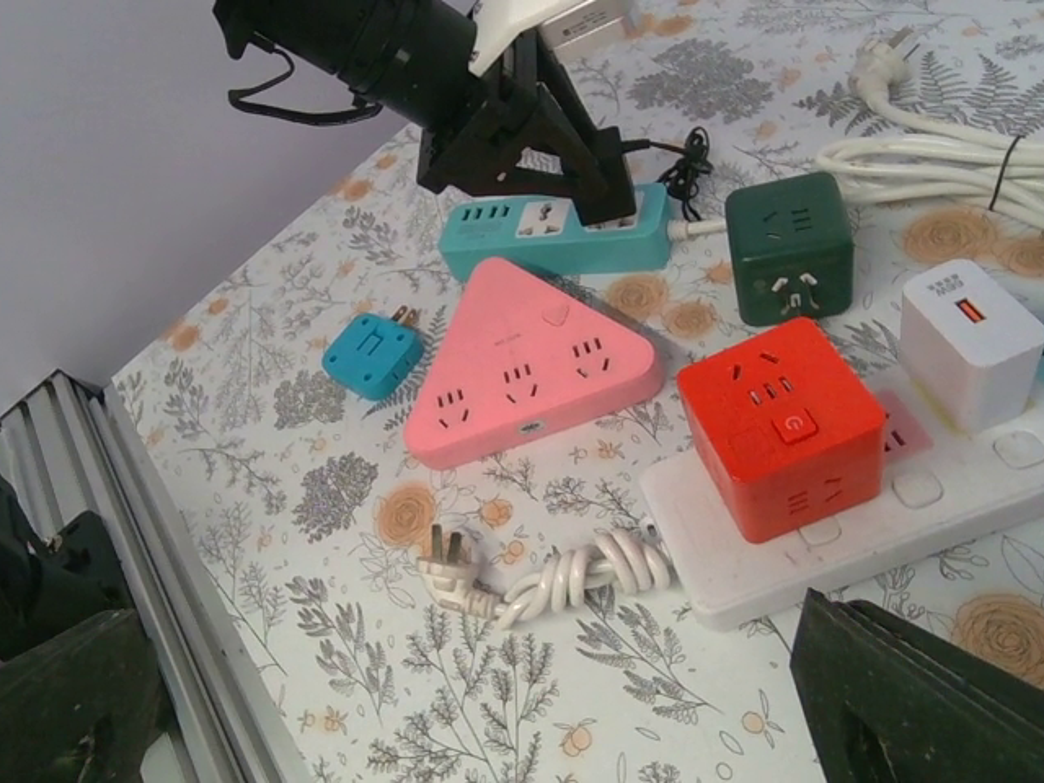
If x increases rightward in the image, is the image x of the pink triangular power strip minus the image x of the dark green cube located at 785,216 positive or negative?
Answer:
negative
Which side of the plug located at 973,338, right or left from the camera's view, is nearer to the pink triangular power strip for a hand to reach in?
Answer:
left
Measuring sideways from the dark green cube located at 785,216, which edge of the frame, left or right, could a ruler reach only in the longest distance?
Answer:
left
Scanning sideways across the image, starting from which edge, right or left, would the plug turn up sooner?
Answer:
right
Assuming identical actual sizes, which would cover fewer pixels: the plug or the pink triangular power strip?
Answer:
the pink triangular power strip
